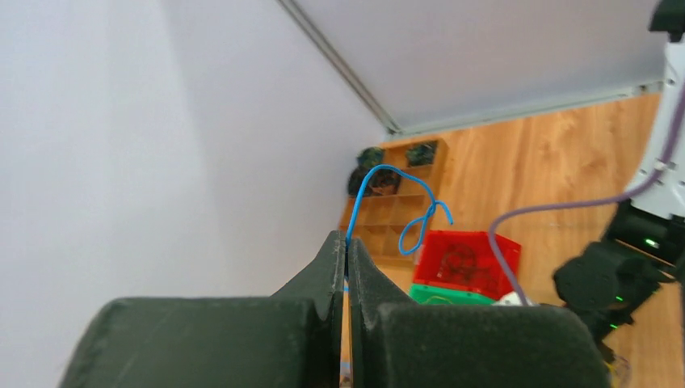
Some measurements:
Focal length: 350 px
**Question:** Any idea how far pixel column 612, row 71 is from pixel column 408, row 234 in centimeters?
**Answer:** The real-world distance between pixel column 612, row 71 and pixel column 408, row 234 is approximately 58.0 cm.

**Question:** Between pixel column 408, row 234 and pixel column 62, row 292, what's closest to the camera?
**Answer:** Of pixel column 408, row 234 and pixel column 62, row 292, nearest the camera position is pixel column 62, row 292.

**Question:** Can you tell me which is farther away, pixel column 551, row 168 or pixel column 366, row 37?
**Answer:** Checking pixel column 551, row 168 against pixel column 366, row 37, the farther from the camera turns out to be pixel column 366, row 37.

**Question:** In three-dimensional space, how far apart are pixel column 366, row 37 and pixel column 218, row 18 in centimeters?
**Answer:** The vector from pixel column 366, row 37 to pixel column 218, row 18 has a length of 35.9 cm.

